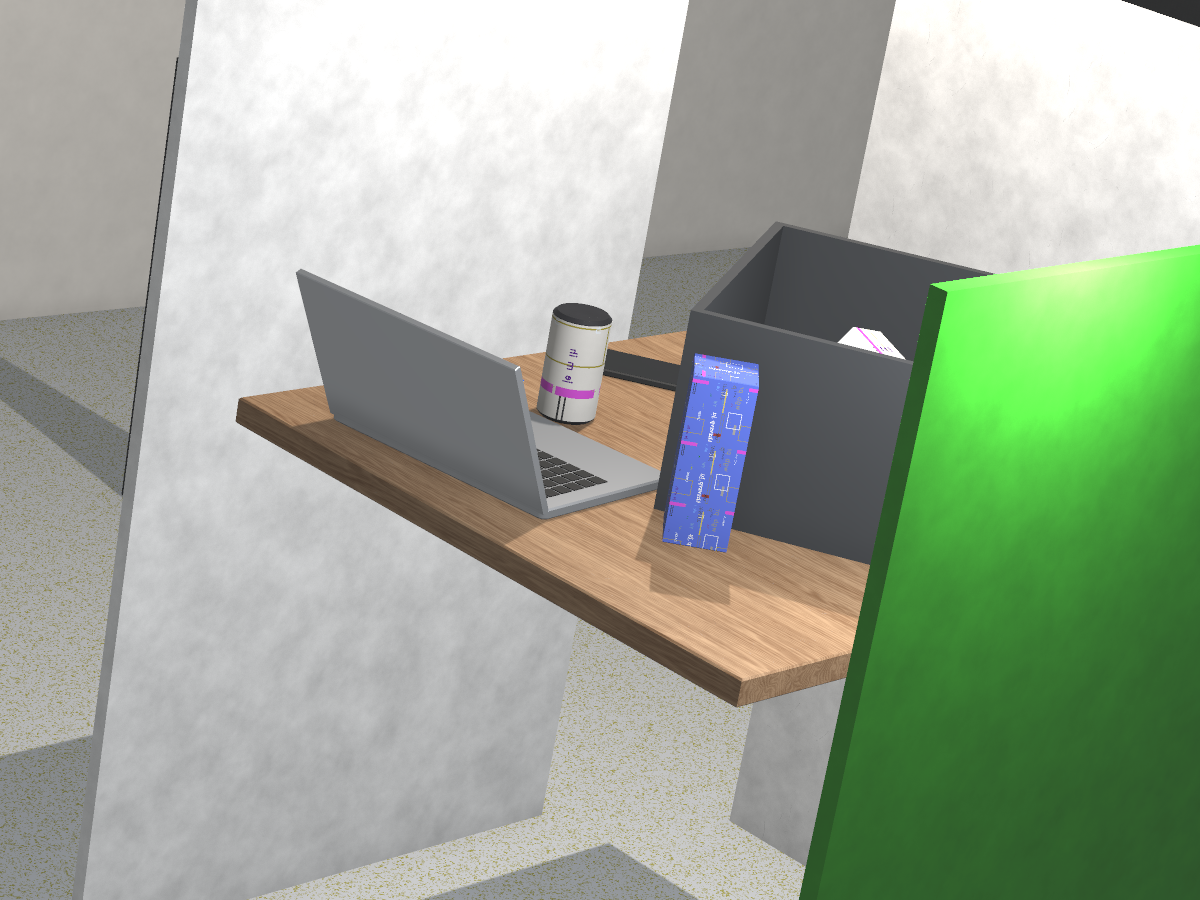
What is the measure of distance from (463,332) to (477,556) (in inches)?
27.68

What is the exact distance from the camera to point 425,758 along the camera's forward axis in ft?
13.590

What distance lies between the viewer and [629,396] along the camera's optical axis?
3.704 m

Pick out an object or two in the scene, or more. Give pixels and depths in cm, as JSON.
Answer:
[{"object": "box", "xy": [710, 452], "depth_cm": 326.4}, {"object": "laptop", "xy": [456, 408], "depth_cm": 328.8}]

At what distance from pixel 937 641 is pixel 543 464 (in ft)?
2.008

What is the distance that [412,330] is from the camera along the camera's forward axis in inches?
128.27

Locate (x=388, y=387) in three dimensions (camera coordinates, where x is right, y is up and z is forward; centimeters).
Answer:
(-21.8, 6.4, 335.5)

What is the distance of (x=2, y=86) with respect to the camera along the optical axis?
222.10 inches

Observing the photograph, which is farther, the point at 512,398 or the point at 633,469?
the point at 633,469

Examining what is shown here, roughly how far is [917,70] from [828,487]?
884 millimetres

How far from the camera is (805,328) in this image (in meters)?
3.692

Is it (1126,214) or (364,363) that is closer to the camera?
(364,363)

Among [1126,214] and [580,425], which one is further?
[1126,214]

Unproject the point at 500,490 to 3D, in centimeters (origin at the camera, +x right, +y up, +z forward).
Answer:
(-10.2, -4.1, 332.3)

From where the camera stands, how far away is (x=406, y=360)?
3.300m

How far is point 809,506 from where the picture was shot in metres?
3.336

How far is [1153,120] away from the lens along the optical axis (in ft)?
12.434

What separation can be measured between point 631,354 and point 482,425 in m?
0.576
